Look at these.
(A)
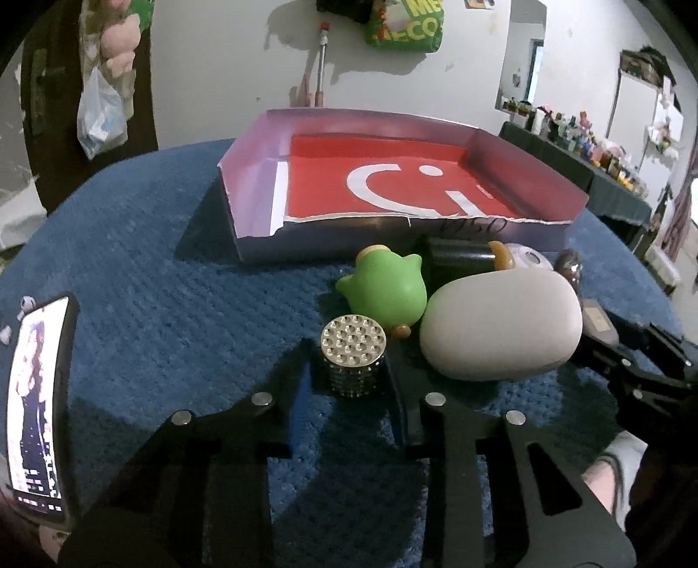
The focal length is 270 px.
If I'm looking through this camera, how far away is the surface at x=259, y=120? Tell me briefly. About 23.3 cm.
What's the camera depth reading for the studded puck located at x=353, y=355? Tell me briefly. The studded puck located at x=353, y=355 sits about 10.0 cm away.
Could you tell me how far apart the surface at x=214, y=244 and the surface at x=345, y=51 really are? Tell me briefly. Best guess: 118.8 cm.
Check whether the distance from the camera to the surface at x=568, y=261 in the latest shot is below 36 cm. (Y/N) Y.
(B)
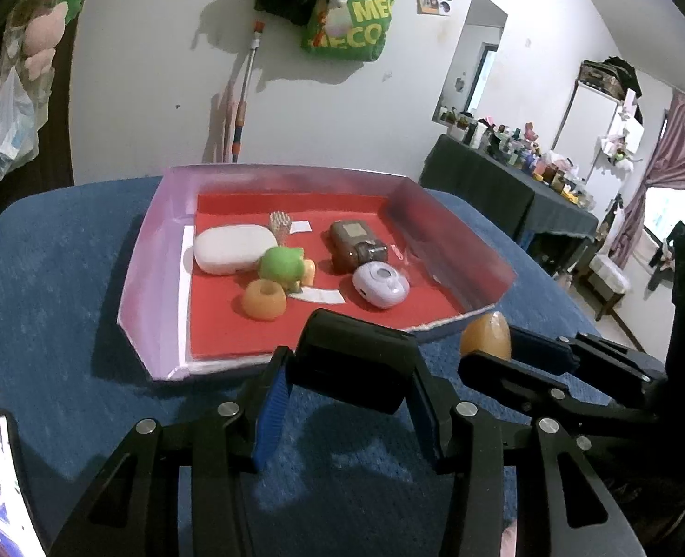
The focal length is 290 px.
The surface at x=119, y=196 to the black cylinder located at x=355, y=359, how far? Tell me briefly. Straight line: 41.4 cm.
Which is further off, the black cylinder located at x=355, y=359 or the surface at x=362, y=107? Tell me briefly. The farther one is the surface at x=362, y=107.
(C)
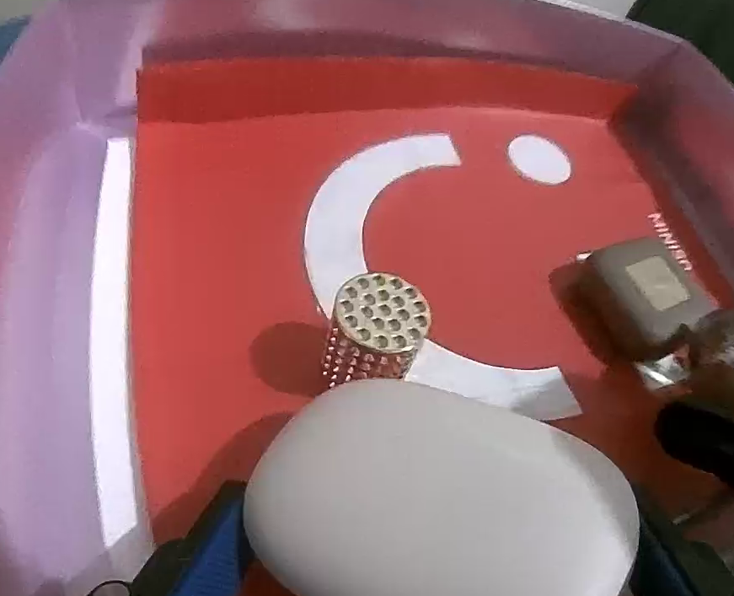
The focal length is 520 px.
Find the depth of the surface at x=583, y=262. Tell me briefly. 20.2 cm.
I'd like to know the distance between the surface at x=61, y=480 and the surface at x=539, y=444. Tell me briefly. ~12.4 cm
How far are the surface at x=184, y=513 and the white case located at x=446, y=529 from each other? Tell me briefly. About 7.2 cm, straight-line.
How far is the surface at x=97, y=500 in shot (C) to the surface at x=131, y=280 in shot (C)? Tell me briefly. About 7.2 cm apart.
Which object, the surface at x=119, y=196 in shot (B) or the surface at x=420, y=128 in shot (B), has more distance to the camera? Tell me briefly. It's the surface at x=420, y=128 in shot (B).
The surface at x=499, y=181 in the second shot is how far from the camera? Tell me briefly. About 110.7 cm from the camera.
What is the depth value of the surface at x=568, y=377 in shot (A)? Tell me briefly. I'd say 11.7 cm.
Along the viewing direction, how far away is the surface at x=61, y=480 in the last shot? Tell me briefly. 11.9 cm.
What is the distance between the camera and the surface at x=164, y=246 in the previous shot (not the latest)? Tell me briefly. Its depth is about 25.2 cm.
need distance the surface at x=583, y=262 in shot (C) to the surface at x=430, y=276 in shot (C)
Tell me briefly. They're about 7.0 cm apart.
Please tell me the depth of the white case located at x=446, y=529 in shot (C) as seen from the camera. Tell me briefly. Somewhere near 9.0 cm.
